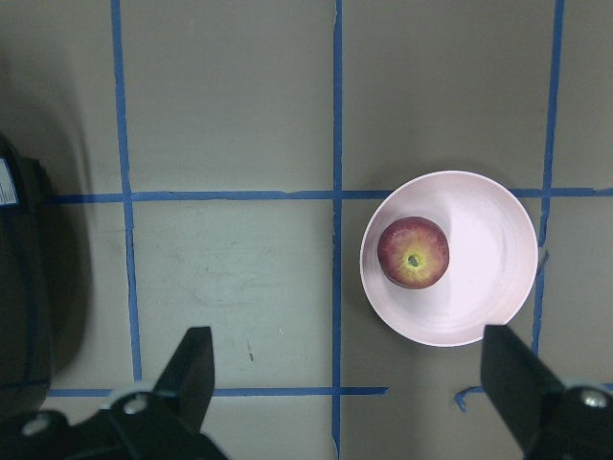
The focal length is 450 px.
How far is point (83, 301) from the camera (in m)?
0.52
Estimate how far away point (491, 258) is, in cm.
51.4
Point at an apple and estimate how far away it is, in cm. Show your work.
Pixel: (412, 248)
Edges: (377, 253), (448, 253)
Span in the image = 448 - 377 = 71 px
True span ~ 7.0 cm
Distance from the camera = focal length * true span / span in the image = 450 * 7.0 / 71 = 44.4 cm
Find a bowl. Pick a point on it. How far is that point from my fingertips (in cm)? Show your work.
Where the fingertips would meet: pixel (346, 337), depth ~ 15.9 cm
Bowl: pixel (486, 283), depth ~ 51.8 cm
Forward = object depth - fingertip depth = 51.8 - 15.9 = 35.9 cm
Right of the fingertips ~ 18.7 cm
Down from the fingertips ~ 2.5 cm
Total distance = sqrt(forward**2 + right**2 + down**2) = sqrt(35.9**2 + 18.7**2 + 2.5**2) = 40.6 cm
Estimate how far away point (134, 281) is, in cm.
51.6
